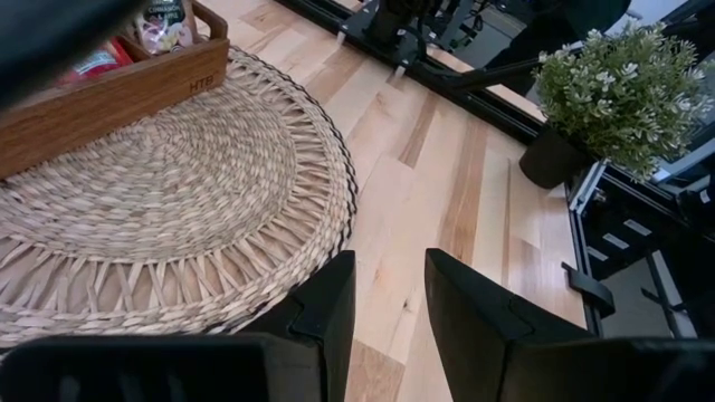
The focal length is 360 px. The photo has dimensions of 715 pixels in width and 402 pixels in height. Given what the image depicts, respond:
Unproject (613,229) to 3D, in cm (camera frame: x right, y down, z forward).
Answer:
(44.6, 4.4, 62.8)

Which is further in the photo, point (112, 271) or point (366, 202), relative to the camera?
point (366, 202)

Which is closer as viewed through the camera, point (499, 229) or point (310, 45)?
point (499, 229)

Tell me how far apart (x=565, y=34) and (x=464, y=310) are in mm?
1973

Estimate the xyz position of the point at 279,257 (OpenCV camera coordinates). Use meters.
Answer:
(-0.063, 0.041, 0.284)

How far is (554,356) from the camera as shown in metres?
0.047

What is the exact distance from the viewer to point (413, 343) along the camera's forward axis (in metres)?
0.285

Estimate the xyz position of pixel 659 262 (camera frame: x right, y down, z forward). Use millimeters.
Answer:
(1875, 366, 2235)

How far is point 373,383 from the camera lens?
0.252m

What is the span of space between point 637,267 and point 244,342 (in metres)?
2.710

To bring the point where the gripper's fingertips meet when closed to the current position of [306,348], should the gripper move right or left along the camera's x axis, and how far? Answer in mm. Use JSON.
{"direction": "left", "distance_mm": 18}

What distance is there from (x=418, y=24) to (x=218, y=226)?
17.28 inches

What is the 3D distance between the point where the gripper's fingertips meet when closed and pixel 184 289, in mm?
185

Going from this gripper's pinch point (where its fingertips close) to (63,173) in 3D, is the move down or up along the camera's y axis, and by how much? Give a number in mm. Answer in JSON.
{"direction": "up", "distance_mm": 41}

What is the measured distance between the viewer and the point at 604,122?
40.8 centimetres

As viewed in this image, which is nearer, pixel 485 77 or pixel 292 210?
pixel 292 210

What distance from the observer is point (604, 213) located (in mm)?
617

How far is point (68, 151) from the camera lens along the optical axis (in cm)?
26.7

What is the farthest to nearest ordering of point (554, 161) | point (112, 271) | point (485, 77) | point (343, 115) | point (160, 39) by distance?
point (485, 77) > point (554, 161) > point (343, 115) > point (160, 39) > point (112, 271)

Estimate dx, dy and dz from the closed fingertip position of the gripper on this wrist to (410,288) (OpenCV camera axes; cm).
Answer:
(3.4, 5.5, 20.8)

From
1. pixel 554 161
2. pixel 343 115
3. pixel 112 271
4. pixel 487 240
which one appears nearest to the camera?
pixel 112 271

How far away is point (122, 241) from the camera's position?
0.242 meters

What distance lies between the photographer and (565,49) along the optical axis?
0.459 m

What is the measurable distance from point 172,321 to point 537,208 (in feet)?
1.464

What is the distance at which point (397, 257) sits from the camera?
334mm

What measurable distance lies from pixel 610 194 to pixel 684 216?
0.130 meters

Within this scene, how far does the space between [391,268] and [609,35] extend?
38.1 centimetres
